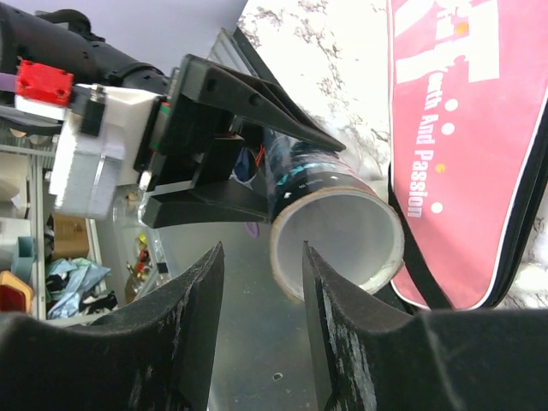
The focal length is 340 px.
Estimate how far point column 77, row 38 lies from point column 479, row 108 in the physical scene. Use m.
0.334

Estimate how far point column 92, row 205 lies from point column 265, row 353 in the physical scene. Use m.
0.471

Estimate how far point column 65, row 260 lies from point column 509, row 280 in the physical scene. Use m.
2.314

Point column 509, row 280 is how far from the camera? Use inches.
11.0

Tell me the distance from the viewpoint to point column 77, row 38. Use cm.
21.7

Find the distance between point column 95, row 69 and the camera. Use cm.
22.2

